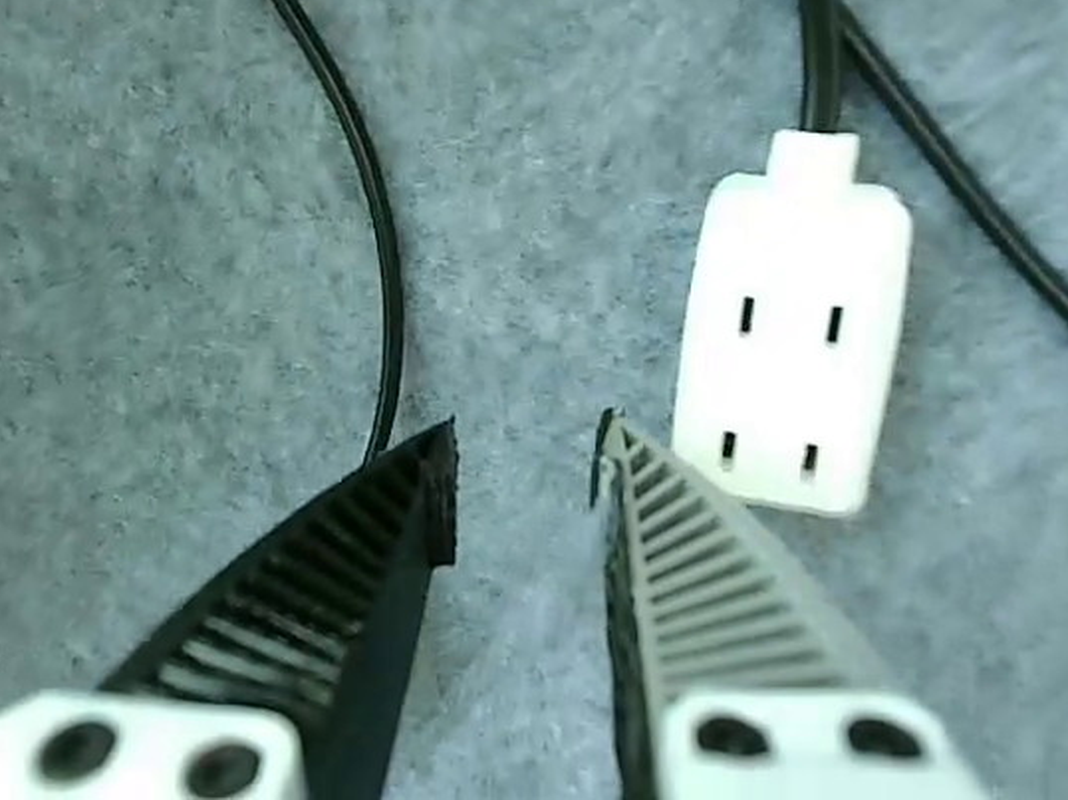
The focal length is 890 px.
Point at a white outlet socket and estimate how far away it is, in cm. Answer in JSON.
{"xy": [793, 340], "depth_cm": 12.6}
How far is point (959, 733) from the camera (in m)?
0.167
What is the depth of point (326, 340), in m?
0.175
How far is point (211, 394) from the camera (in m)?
0.187
